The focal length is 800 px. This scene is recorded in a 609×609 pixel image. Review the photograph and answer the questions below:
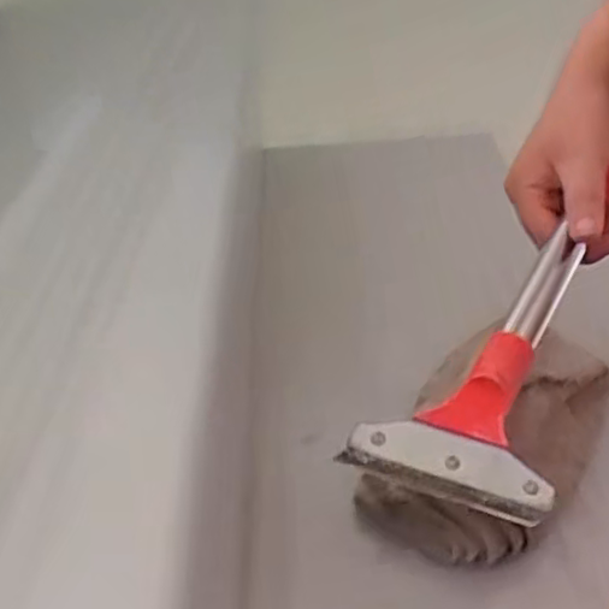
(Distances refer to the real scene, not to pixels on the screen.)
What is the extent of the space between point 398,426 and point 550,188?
0.595 ft

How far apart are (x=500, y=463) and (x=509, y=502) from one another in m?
0.021

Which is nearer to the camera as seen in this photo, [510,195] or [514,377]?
[514,377]

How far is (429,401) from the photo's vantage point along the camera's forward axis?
465mm

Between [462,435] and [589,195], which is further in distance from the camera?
[589,195]

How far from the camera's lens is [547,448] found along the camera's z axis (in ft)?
1.381

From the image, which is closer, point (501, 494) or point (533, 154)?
point (501, 494)

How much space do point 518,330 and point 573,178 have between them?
98mm

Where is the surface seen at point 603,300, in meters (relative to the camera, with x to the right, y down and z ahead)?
(0.208, -0.003, 0.551)

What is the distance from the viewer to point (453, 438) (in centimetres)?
38.1

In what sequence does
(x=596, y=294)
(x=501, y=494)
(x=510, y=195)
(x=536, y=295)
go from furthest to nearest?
(x=596, y=294)
(x=510, y=195)
(x=536, y=295)
(x=501, y=494)

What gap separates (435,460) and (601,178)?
19.2 centimetres

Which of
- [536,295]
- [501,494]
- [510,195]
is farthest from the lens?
[510,195]

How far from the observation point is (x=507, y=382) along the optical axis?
390 millimetres

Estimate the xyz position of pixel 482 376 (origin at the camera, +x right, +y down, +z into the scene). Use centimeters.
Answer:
(8.9, 3.5, 39.4)

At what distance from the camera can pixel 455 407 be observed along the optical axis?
388 millimetres

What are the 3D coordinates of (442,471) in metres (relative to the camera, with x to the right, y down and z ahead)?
(0.065, 0.077, 0.369)

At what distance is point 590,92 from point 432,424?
0.683 feet

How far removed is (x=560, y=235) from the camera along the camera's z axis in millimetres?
448

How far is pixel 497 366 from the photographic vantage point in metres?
0.395

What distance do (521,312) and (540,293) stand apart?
0.061 feet

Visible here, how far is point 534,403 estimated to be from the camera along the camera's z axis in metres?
0.442

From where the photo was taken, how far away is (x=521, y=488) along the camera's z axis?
1.184ft
